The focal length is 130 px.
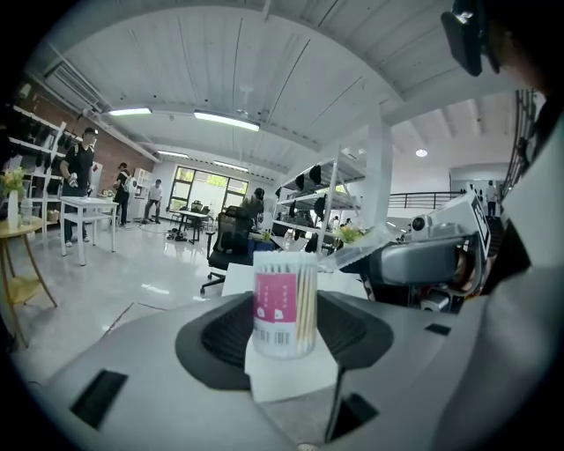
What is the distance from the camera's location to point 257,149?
3336 mm

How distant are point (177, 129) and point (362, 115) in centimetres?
418.7

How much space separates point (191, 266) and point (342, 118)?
3479mm

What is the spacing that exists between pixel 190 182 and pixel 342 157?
5187mm

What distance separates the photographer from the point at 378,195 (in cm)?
125.4

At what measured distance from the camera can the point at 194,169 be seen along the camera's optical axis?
13.929 feet

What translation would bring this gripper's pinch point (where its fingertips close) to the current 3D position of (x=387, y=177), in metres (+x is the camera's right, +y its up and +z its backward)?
(1.218, 0.633, -1.169)

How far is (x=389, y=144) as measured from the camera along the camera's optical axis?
126.8cm

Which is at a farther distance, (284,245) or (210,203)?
(210,203)

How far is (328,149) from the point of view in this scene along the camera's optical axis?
2.423 meters

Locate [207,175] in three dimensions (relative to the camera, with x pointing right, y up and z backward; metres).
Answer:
(-2.781, 1.877, -4.337)

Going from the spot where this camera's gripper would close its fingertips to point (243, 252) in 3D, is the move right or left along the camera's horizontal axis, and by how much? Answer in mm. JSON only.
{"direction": "left", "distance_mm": 574}

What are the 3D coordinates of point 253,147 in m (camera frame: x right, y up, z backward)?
(-0.811, 2.161, -3.269)

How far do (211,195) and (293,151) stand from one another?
328.3 cm

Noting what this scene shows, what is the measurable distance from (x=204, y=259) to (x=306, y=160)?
10.800 ft

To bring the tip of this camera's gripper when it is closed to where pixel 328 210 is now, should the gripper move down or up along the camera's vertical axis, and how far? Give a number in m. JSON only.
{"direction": "up", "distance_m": 0.214}

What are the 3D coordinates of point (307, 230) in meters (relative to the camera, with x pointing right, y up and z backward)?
(0.294, -0.047, -1.608)

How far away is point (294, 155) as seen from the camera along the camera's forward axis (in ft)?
10.988

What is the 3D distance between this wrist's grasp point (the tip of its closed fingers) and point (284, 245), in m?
2.219

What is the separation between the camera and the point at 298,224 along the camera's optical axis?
2172 millimetres

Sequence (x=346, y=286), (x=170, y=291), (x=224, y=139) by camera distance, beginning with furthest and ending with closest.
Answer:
(x=224, y=139) → (x=170, y=291) → (x=346, y=286)

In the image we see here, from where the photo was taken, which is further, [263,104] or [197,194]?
[197,194]

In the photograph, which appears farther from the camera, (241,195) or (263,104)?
(241,195)

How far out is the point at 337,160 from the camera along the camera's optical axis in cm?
129.7

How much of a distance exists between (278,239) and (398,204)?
229.99 inches

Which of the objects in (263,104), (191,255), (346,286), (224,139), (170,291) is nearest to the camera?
(346,286)

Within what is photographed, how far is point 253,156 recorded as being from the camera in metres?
3.790
